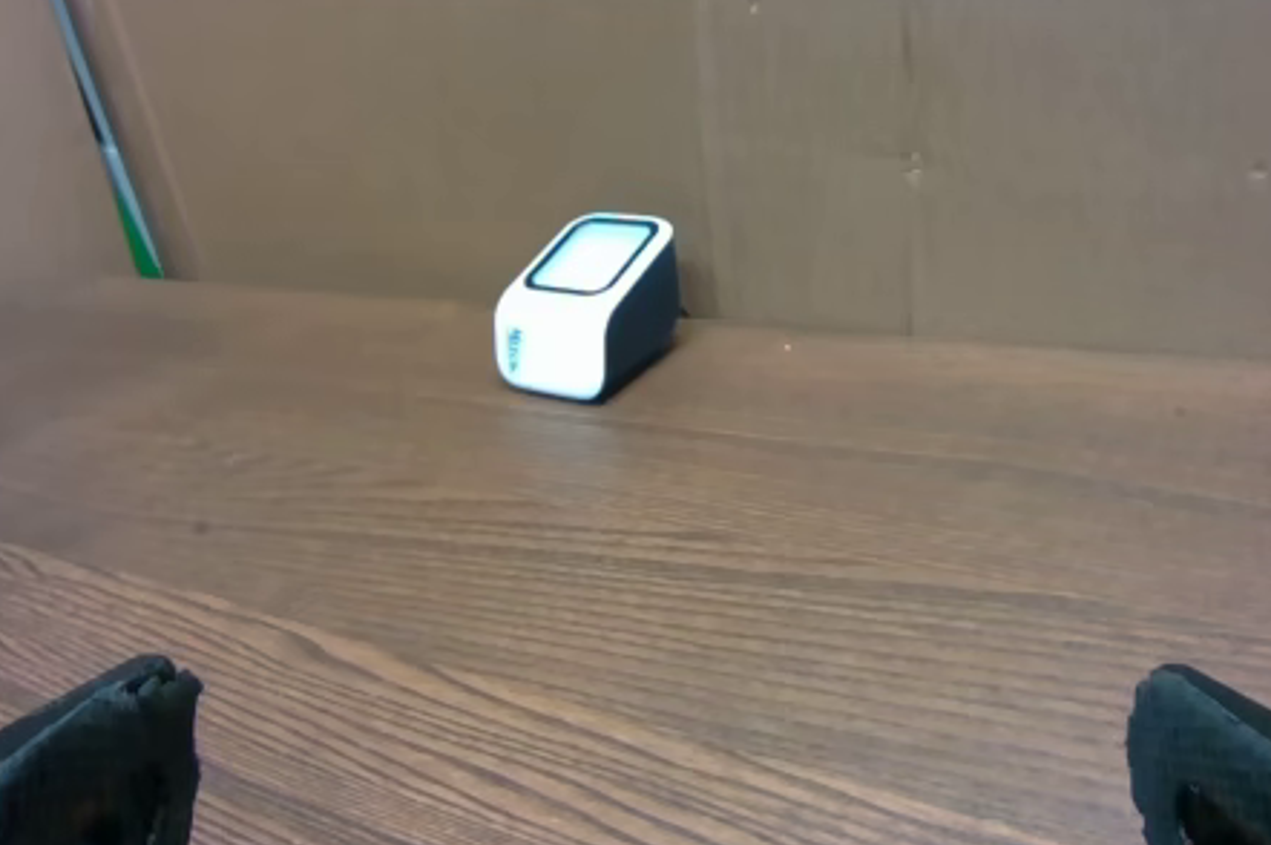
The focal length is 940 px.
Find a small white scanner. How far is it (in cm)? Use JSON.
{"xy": [588, 311], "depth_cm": 58.2}
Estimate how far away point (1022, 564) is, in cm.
40.9
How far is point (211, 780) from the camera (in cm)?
34.3
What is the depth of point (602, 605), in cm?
41.4
